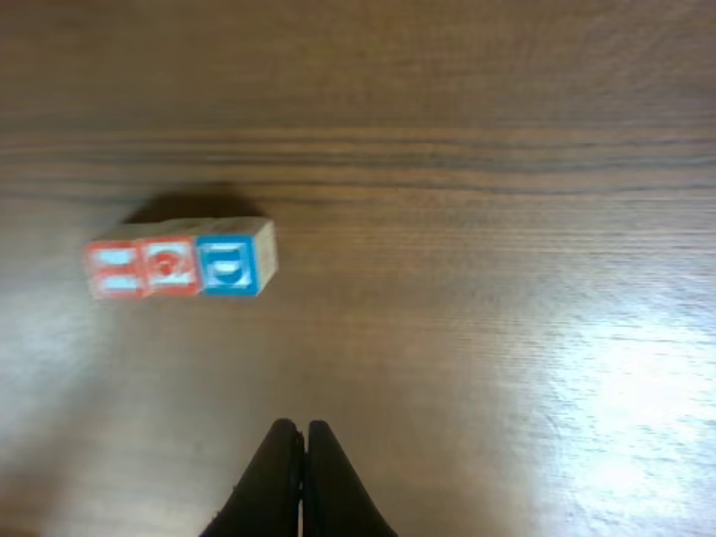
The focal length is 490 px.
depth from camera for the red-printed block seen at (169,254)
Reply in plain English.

Relative to the camera, the red-printed block seen at (169,254) sits at a depth of 22.0 cm.

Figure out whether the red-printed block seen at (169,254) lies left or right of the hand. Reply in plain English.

To grasp the red-printed block seen at (169,254), the jaws have to slide left.

